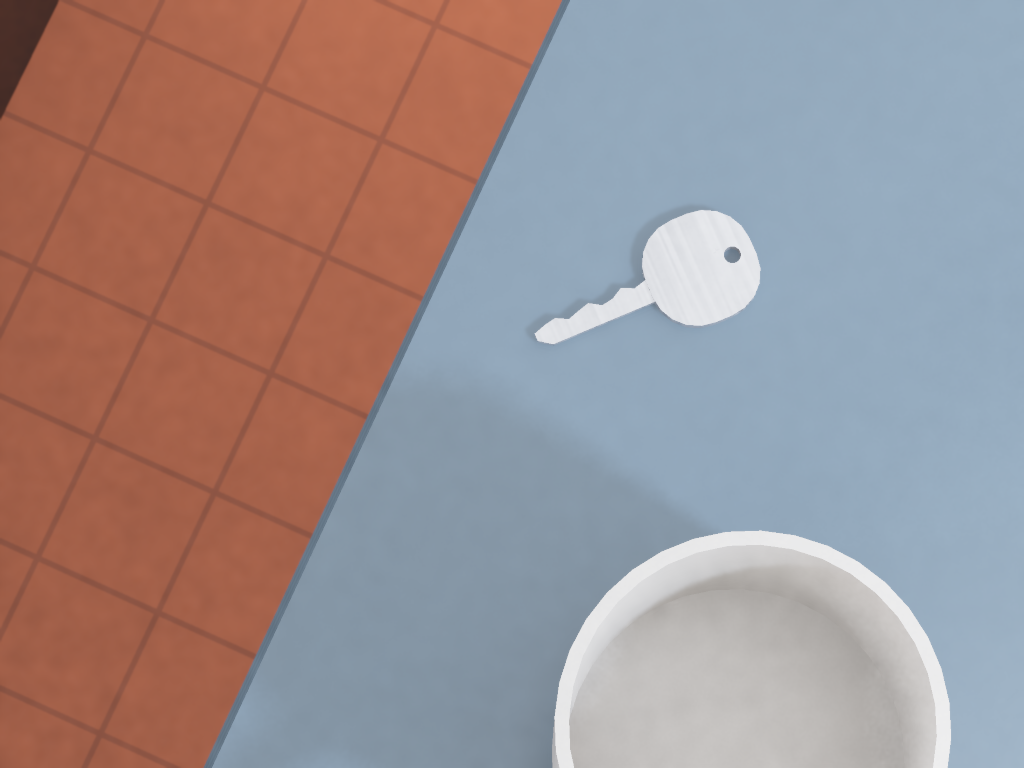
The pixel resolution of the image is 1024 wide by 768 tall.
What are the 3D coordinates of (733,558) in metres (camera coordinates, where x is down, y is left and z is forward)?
(0.038, -0.048, 0.869)

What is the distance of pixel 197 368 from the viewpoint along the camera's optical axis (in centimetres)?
166.9

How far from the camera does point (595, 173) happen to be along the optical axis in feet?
3.092

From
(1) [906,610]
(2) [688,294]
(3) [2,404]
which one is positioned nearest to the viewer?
(1) [906,610]

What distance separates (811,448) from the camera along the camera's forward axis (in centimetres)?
93.0

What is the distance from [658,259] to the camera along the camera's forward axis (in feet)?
3.069

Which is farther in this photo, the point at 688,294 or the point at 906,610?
the point at 688,294

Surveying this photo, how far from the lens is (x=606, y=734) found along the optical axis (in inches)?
36.00

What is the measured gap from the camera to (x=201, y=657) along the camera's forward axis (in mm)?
1647

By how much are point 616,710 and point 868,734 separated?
0.058 m

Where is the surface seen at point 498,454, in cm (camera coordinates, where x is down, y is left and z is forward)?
(1.6, 0.3, 93.0)

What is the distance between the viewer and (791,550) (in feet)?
2.793

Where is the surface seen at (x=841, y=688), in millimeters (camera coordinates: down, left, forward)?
(69, -75, 916)

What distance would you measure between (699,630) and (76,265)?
79.8cm

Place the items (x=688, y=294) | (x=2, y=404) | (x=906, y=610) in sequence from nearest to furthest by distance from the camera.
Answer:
1. (x=906, y=610)
2. (x=688, y=294)
3. (x=2, y=404)

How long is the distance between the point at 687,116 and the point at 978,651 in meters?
0.142

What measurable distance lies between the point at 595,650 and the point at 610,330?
0.276 feet

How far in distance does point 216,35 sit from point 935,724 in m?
0.904

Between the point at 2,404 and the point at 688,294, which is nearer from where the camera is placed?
the point at 688,294

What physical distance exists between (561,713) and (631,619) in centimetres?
7.2

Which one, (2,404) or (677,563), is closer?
(677,563)

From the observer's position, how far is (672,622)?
3.015 feet

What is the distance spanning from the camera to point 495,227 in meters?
0.940
